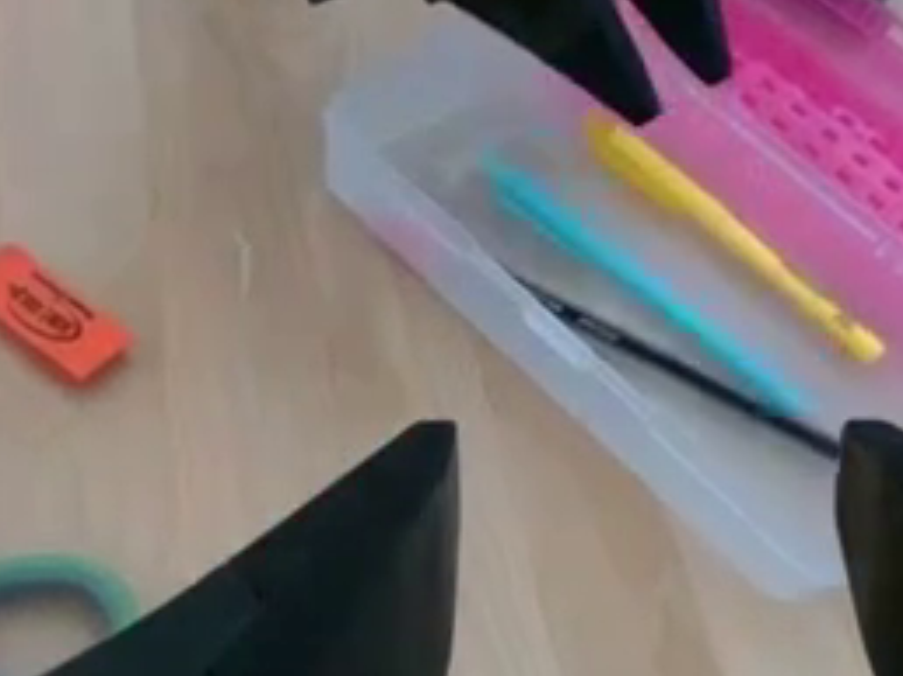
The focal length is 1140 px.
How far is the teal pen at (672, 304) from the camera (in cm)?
39.2
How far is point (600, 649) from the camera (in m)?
0.305
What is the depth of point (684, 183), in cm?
40.9
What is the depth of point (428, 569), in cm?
8.7
